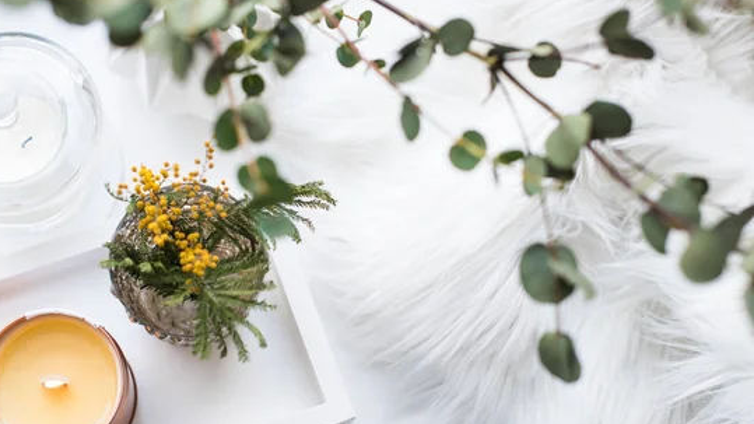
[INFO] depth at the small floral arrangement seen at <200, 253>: 27.6 in.
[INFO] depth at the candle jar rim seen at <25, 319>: 29.7 in.
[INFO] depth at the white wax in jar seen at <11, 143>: 30.5 in.
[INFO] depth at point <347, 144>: 32.2 in.
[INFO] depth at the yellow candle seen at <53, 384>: 29.8 in.
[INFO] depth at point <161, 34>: 19.6 in.
